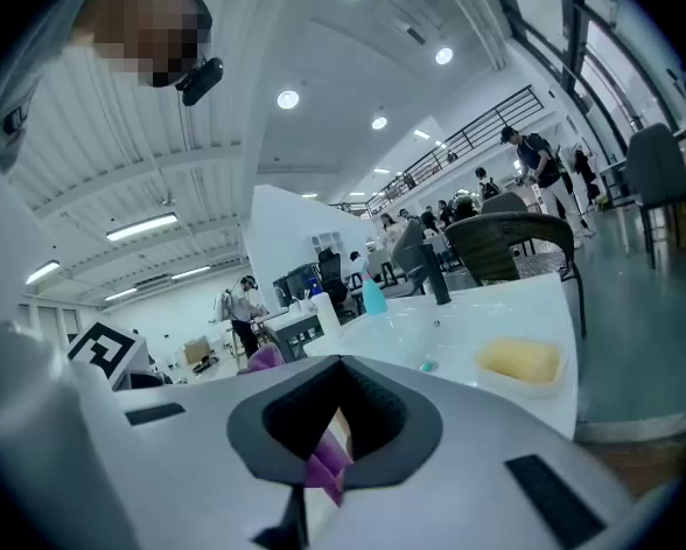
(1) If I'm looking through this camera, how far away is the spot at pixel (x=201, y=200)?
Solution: 2.299 metres
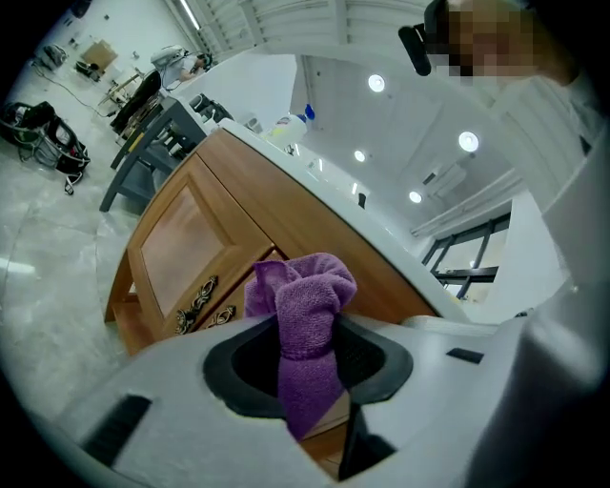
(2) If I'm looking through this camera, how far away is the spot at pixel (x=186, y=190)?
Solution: 0.209 metres
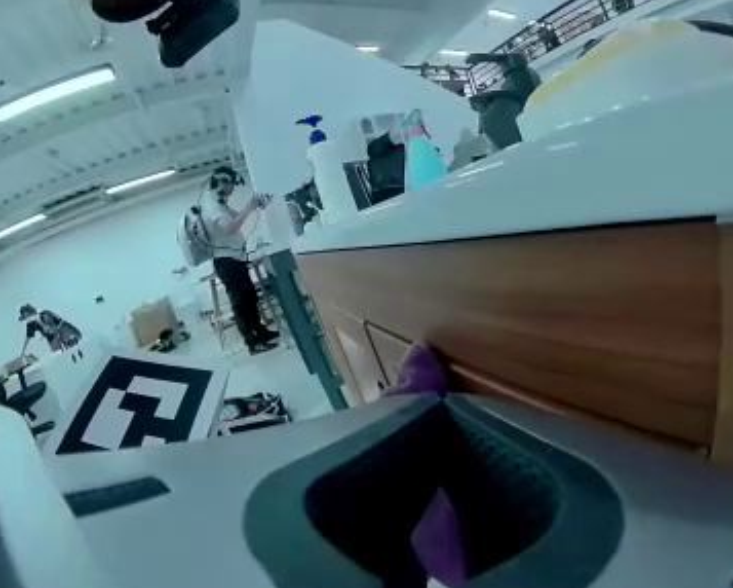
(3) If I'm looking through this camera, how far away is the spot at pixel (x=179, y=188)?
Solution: 4.844 metres
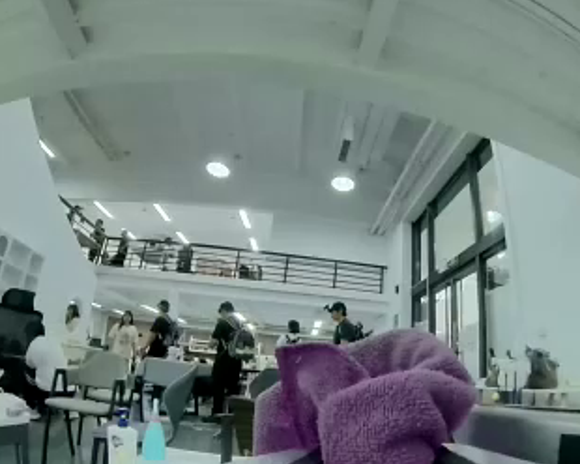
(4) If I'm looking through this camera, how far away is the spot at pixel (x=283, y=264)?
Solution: 6.629 metres
